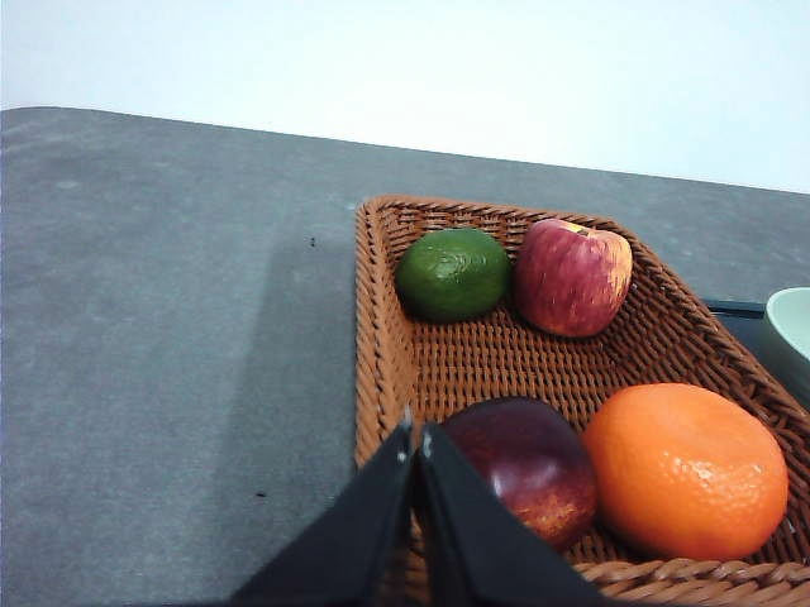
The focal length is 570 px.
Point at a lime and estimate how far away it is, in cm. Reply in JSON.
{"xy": [453, 273], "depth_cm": 33.8}
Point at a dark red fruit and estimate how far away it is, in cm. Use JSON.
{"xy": [525, 465], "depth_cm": 19.7}
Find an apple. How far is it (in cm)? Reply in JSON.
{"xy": [572, 276], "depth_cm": 33.7}
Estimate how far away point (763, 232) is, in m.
0.644
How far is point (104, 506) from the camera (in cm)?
23.8
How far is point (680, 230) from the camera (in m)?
0.611
